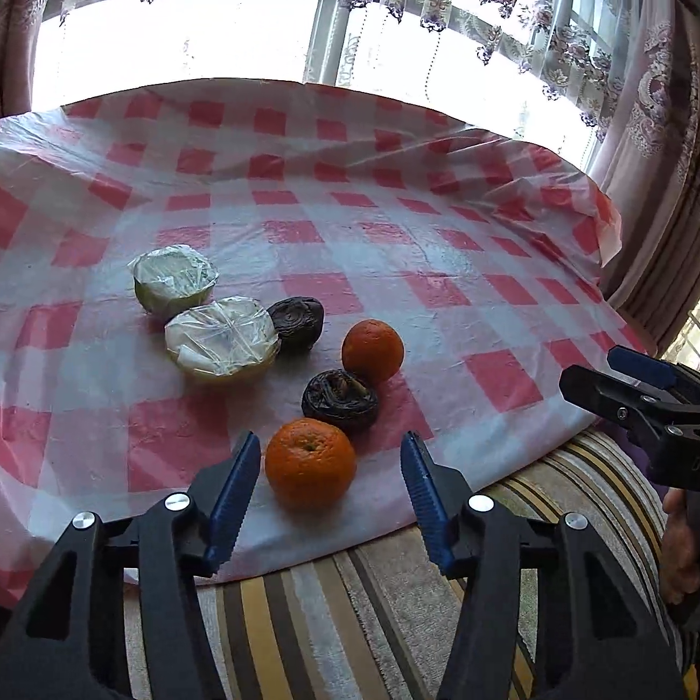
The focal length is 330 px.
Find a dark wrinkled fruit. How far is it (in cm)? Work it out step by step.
Pixel: (337, 399)
Endpoints: (307, 386), (377, 413)
Apparent size = √((377 - 307)² + (413 - 386)²) = 75 px
Actual size ≈ 4.0 cm
Distance from the camera = focal length × actual size / apparent size = 330 × 4.0 / 75 = 17.6 cm
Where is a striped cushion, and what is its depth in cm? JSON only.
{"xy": [362, 621], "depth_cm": 10.2}
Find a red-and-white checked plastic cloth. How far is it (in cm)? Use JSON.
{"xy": [102, 428], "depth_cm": 14.9}
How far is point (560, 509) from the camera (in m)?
0.141
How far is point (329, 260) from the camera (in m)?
0.297
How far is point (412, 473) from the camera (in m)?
0.103
